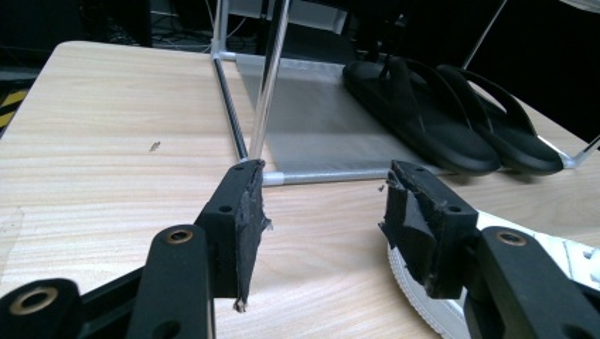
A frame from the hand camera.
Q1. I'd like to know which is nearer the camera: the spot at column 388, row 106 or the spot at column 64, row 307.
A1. The spot at column 64, row 307

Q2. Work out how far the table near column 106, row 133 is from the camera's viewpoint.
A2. 275 millimetres

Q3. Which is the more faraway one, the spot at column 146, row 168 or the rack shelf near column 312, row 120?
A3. The rack shelf near column 312, row 120

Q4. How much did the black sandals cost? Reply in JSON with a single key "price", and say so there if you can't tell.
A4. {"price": "can't tell from the photo"}

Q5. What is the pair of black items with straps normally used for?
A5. They are normally worn on the feet as casual footwear.

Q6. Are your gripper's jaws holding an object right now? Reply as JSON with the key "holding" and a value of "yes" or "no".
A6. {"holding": "no"}

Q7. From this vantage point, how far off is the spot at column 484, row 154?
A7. 330 millimetres

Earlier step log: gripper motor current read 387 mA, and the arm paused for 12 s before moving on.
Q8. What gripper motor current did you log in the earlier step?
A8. 387 mA

